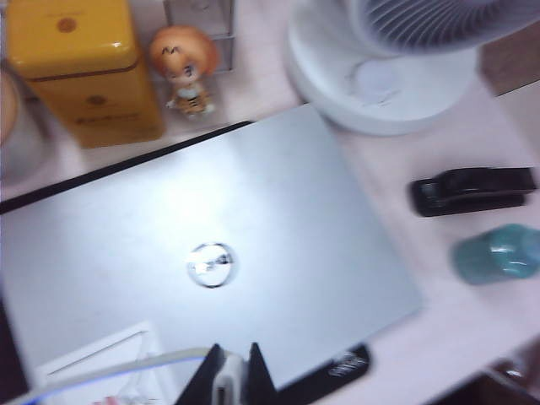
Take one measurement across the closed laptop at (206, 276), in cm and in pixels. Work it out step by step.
Physical size ~ 32.6 cm
Edges: (18, 343), (376, 216)
Apparent size = sqrt((376 - 18)**2 + (343 - 216)**2) = 380 px
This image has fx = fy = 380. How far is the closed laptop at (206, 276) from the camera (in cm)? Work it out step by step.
Distance from the camera = focal length * physical size / apparent size = 380 * 32.6 / 380 = 32.6 cm
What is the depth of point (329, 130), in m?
0.397
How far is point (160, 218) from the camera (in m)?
0.349
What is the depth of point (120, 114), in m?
0.339
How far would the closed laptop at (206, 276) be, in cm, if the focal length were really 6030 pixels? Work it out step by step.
Distance from the camera = focal length * physical size / apparent size = 6030 * 32.6 / 380 = 517.3 cm
